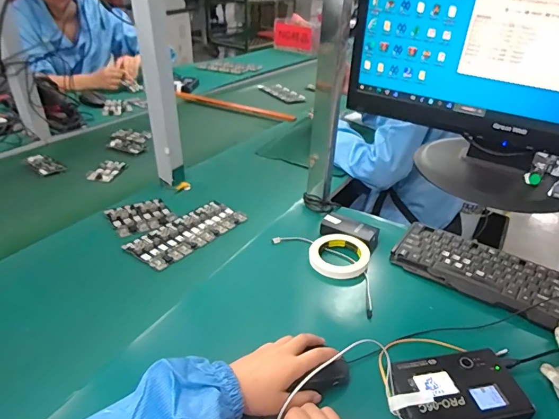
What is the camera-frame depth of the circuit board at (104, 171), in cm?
98.2
